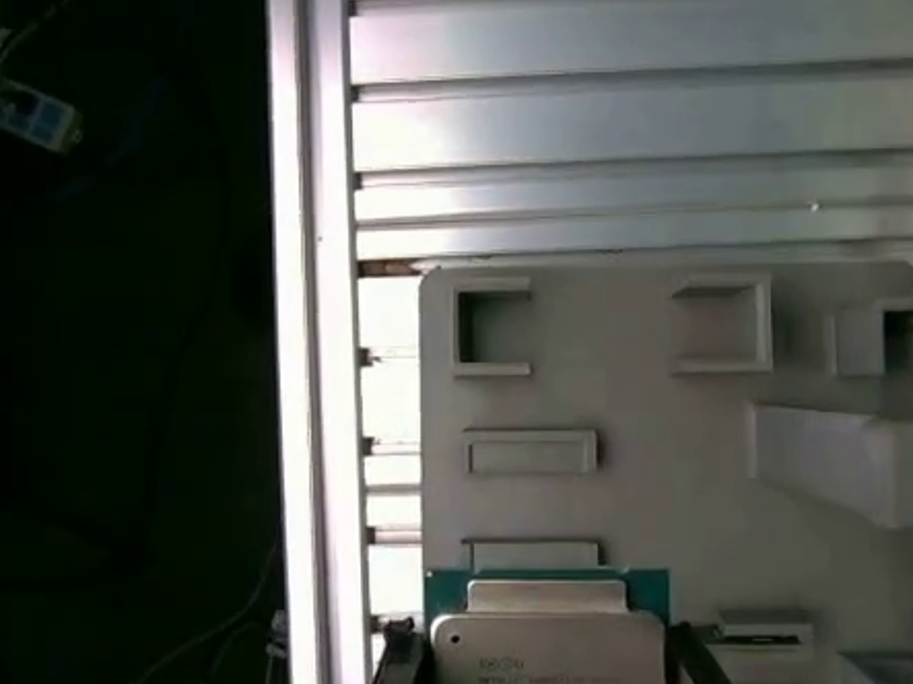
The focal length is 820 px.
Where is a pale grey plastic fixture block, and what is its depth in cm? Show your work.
Location: (911, 474)
Endpoints: (863, 513), (871, 417)
Size in pixels = sqrt((871 - 863)^2 + (513 - 417)^2) = 96 px
True size: about 2.7 cm
Distance = focal length * true size / size in pixels = 820 * 2.7 / 96 = 23.1 cm
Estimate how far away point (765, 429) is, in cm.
33.4
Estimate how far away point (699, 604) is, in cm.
35.2
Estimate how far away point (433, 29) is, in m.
0.37
